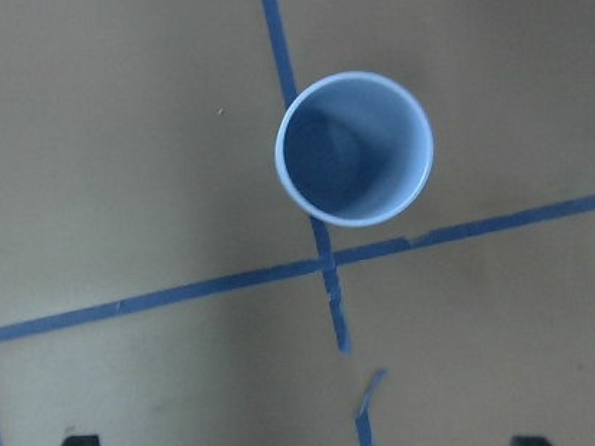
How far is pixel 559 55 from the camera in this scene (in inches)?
17.76

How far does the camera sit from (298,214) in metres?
0.438

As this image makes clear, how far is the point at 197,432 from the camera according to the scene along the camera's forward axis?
0.439 m

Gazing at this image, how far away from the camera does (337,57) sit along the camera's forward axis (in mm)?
435

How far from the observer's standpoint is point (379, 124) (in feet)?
1.282

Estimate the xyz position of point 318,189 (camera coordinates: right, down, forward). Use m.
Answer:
(0.013, -0.022, 0.437)

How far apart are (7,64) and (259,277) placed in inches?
8.30

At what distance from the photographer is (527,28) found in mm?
448

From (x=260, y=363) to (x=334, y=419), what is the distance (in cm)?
6.2

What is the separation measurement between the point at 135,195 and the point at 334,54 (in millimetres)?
158

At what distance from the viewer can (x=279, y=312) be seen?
44.0cm

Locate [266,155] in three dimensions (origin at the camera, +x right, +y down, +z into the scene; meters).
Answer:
(-0.020, -0.044, 0.433)

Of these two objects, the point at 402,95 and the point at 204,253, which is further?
the point at 204,253

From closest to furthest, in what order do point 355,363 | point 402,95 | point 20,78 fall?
1. point 402,95
2. point 20,78
3. point 355,363

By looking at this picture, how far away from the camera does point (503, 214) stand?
0.453 meters

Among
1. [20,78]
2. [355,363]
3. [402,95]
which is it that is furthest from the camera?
[355,363]

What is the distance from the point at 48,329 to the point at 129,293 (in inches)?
2.25

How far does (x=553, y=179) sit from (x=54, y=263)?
33.1 cm

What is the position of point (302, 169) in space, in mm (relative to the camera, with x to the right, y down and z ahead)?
(3, -35, 435)

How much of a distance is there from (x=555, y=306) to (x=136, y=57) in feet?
1.051

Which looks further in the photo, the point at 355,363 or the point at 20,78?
the point at 355,363

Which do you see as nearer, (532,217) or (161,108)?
(161,108)

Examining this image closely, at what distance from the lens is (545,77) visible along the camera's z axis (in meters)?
0.451
